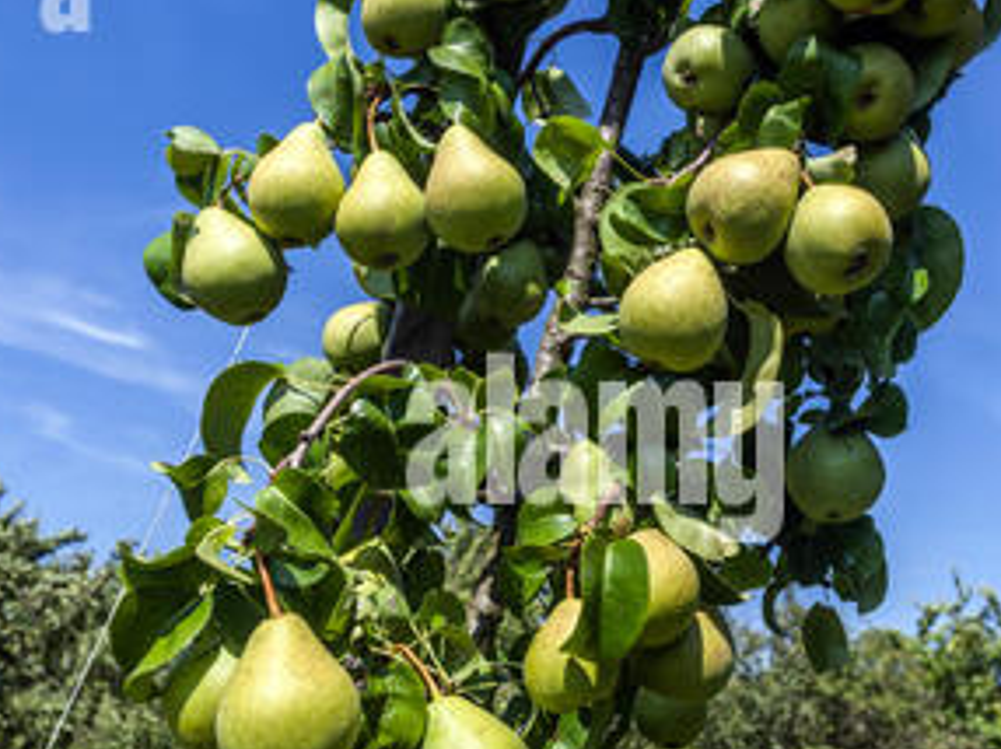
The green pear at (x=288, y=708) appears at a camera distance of 0.594 m.
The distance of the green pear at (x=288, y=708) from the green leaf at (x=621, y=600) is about 0.169 m.
